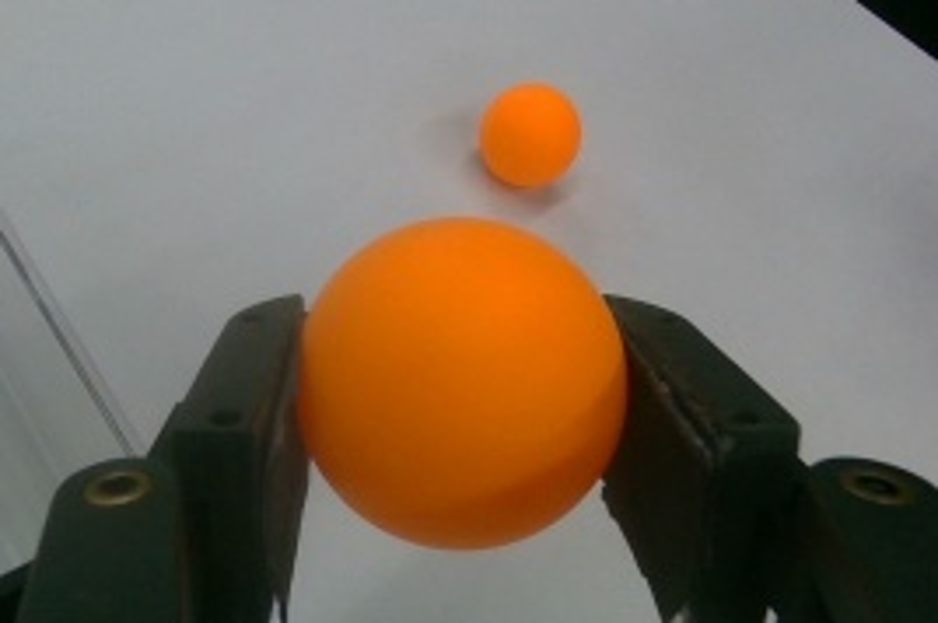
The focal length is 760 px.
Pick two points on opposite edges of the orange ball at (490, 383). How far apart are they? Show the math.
Real size: about 3.5 cm
Edge pixels: (302, 383), (624, 383)
Size in the image = 624 - 302 = 322 px
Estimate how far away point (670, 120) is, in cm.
37.2
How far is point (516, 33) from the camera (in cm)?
37.7
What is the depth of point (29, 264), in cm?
23.3
